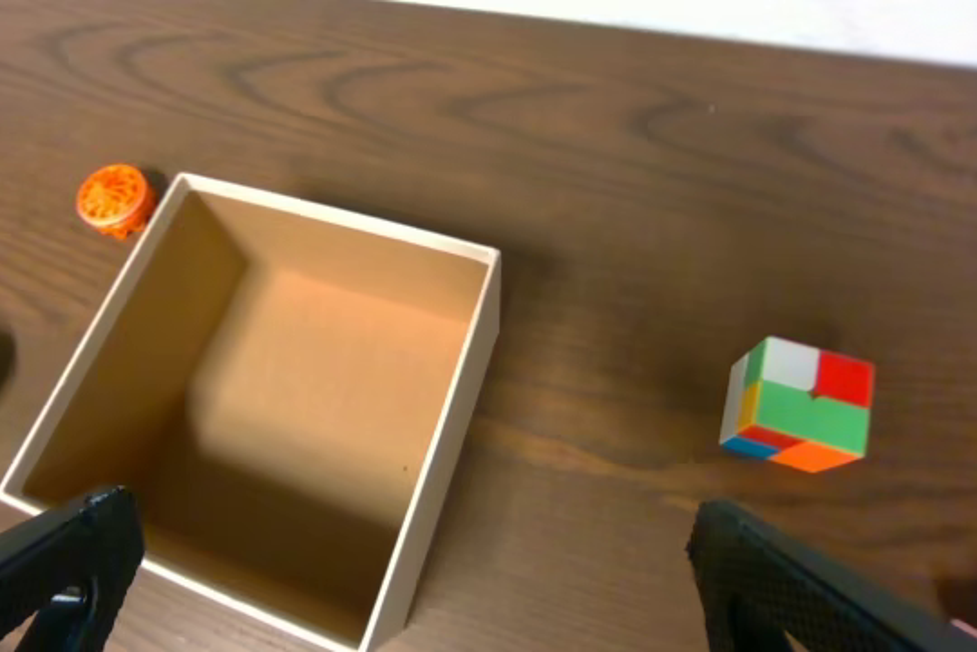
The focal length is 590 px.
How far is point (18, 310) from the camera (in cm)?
42.5
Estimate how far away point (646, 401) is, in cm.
34.0
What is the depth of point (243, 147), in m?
0.454
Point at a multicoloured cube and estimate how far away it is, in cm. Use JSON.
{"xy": [796, 402], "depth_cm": 28.1}
